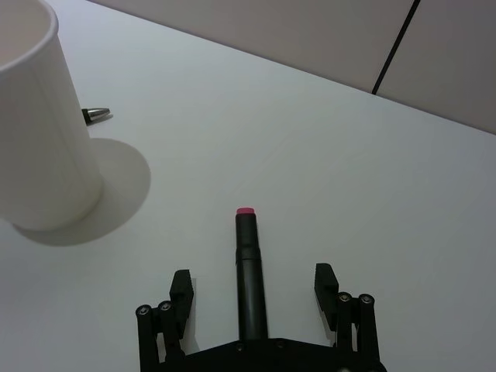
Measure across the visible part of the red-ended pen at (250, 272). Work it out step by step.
Physical size ~ 1.5 cm
Endpoints: (236, 274), (262, 272)
Size in pixels = sqrt((262 - 236)**2 + (274 - 272)**2) = 26 px
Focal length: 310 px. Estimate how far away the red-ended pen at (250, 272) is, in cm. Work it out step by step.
Distance from the camera = focal length * physical size / size in pixels = 310 * 1.5 / 26 = 17.9 cm
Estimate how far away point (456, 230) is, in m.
0.220
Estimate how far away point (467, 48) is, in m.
0.243
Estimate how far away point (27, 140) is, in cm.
13.4
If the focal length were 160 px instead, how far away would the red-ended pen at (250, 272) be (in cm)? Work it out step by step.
Distance from the camera = focal length * physical size / size in pixels = 160 * 1.5 / 26 = 9.2 cm
